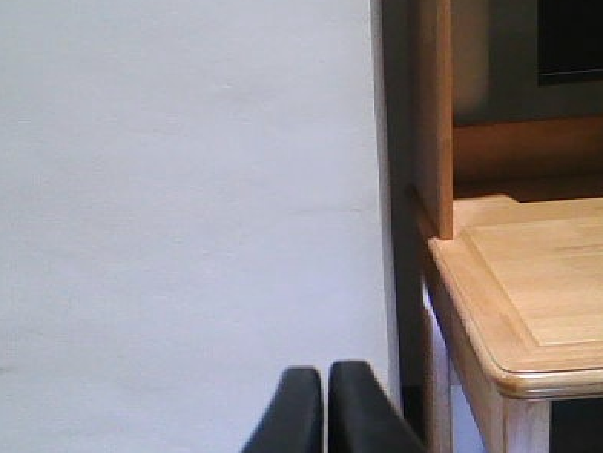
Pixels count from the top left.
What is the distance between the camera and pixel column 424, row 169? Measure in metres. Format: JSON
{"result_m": 0.919}

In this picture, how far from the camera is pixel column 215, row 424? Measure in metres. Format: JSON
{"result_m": 0.933}

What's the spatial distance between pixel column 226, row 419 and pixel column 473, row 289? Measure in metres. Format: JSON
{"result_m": 0.373}

